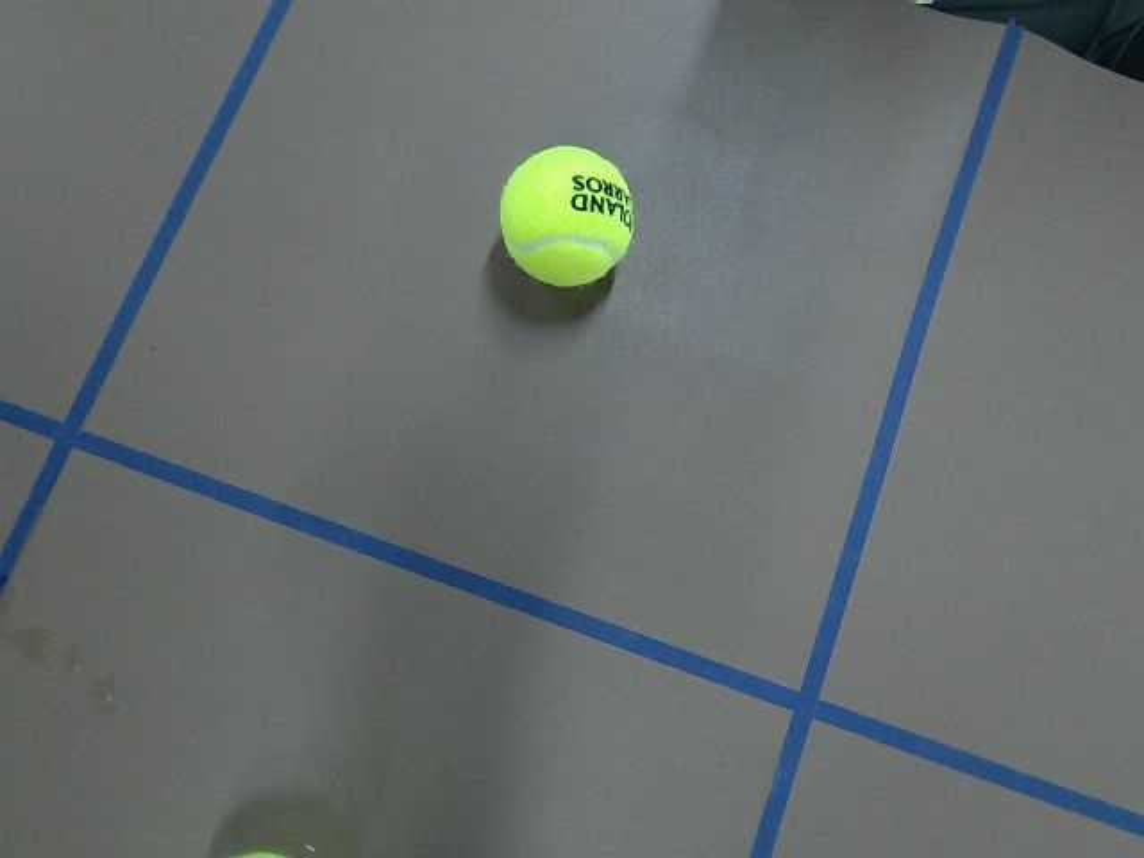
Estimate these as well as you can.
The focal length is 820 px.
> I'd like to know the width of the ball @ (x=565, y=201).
Roughly 6.5 cm
